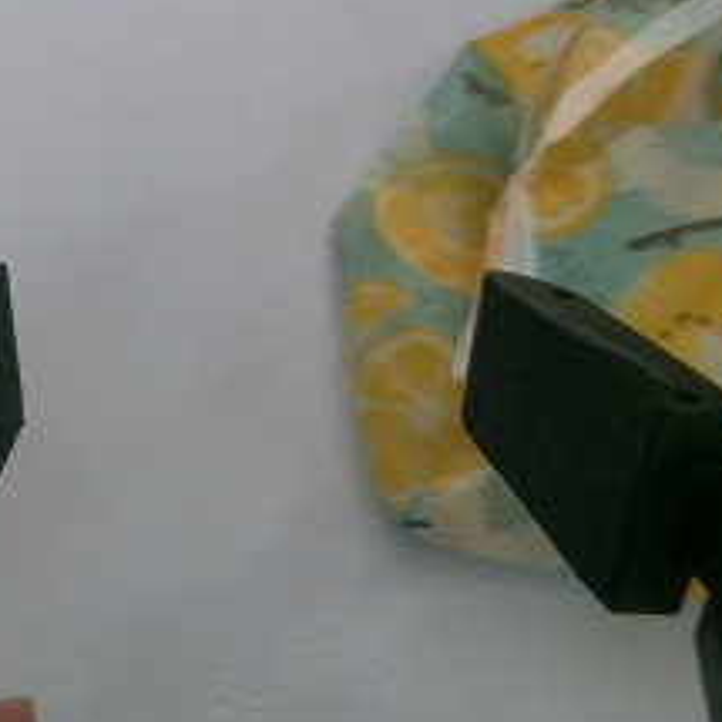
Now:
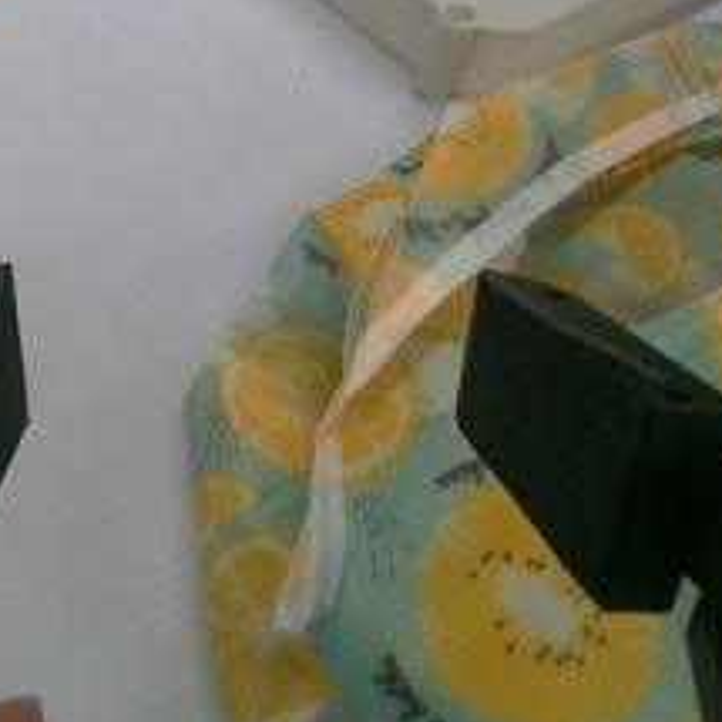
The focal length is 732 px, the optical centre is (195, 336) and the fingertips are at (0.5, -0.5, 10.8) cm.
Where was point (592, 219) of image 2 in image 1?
out of view
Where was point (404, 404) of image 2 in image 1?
[593, 179]
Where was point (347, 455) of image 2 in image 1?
[538, 210]
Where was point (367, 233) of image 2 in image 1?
[536, 56]
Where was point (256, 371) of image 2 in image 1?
[408, 200]
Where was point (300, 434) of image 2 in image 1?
[453, 257]
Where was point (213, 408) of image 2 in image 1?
[365, 225]
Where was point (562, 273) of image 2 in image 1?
out of view
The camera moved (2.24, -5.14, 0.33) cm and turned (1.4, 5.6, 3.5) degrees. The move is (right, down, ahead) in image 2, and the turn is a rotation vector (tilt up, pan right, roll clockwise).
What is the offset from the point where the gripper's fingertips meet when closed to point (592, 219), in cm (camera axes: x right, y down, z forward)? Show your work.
Match in image 1: out of view, so can't triangulate
Estimated depth ≈ 20.3 cm
Right of the camera = (x - centre x) * depth / focal length = (592 - 195) * 20.3 / 732 = 11.0 cm
Down from the camera = (y - centre y) * depth / focal length = (219 - 336) * 20.3 / 732 = -3.2 cm
From the fingertips = (right, down, depth) - fingertips = (11.0, -3.2, 20.3) - (0.5, -0.5, 10.8) = (10.5, -2.7, 9.5) cm
Between the fingers? no
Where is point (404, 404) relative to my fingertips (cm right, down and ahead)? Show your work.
Match in image 1: (593, 179)
Lens distortion: small
Without the rotation = (593, 179) rotated by (-1.4, -5.6, -3.5) degrees = (494, 184)
Parallax in y = 184 - 404 = -220 px
Pixels from centre = 184 - 336 = -152 px
Depth = (focal length * move down - pixels from centre * move ahead) / parallax = (732 * (-5.14) - (-152) * 0.33) / (-220) = (-3762.48 - (-50.16)) / (-220) = -3712.32 / (-220) = 16.9 cm
Right of the camera = (x - centre x) * depth / focal length = (404 - 195) * 16.9 / 732 = 4.8 cm
Down from the camera = (y - centre y) * depth / focal length = (404 - 336) * 16.9 / 732 = 1.6 cm
From the fingertips = (right, down, depth) - fingertips = (4.8, 1.6, 16.9) - (0.5, -0.5, 10.8) = (4.3, 2.1, 6.1) cm
Between the fingers? no
